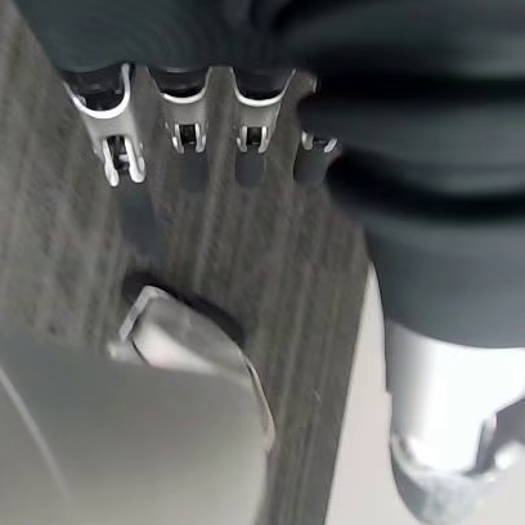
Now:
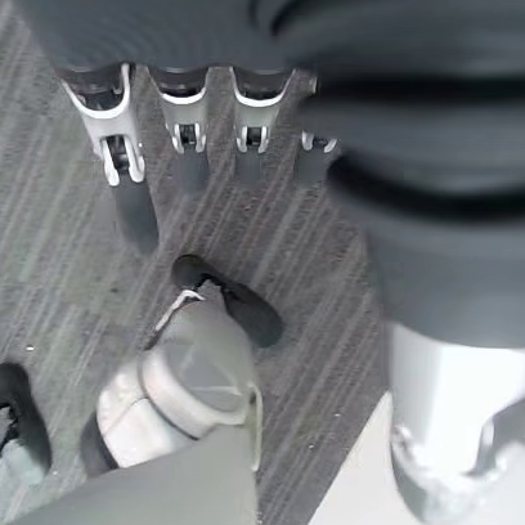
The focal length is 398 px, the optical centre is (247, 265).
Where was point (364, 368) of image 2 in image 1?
[330, 340]
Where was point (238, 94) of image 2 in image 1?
on the gripper
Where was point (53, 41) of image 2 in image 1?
on the gripper
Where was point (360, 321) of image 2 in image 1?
[312, 293]
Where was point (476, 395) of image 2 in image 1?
on the gripper
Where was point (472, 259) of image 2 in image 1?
on the gripper
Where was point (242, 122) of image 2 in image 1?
on the gripper
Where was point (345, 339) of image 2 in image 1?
[303, 315]
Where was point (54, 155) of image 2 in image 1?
out of view
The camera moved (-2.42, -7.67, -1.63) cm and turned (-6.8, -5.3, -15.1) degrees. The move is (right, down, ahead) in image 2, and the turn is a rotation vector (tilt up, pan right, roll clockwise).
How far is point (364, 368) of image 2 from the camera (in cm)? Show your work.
Same point in image 1: (330, 340)
Lens distortion: small
Without the rotation = (330, 340) rotated by (6.8, 5.3, 15.1) degrees = (350, 317)
Parallax in y = 317 − 368 = -51 px
Pixels from centre = 317 − 265 = 52 px
Depth = (focal length × move down − pixels from centre × move ahead) / parallax = (398 × (-7.67) − 52 × (-1.63)) / (-51) = (-3052.66 − (-84.76)) / (-51) = -2967.9 / (-51) = 58.2 cm
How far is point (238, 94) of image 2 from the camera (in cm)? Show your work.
Same point in image 1: it moves with the camera, so can't triangulate
Estimated depth ≈ 13.6 cm
